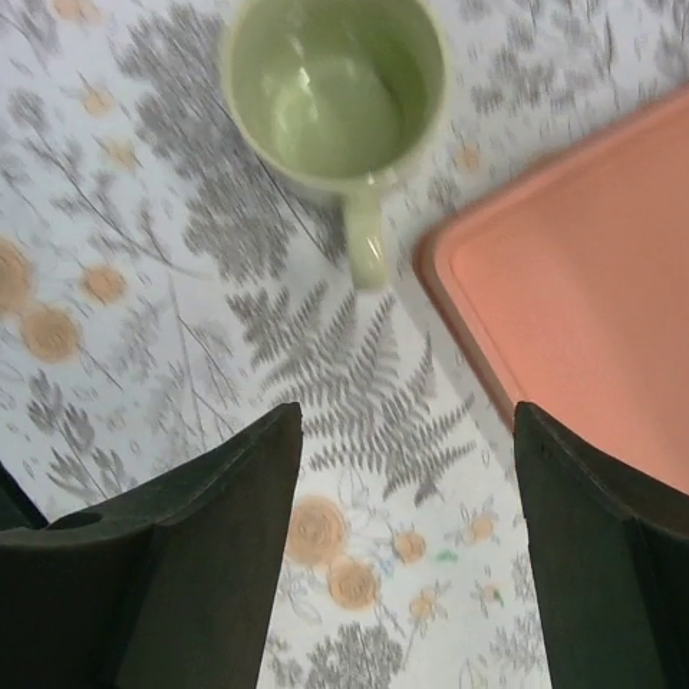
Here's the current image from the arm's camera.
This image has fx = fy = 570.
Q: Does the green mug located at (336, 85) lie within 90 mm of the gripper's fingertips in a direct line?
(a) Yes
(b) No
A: b
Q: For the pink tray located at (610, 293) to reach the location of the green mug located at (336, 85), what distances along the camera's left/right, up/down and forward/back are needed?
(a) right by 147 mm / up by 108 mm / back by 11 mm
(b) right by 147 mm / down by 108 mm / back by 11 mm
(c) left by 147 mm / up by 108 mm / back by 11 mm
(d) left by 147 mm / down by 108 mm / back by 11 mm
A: c
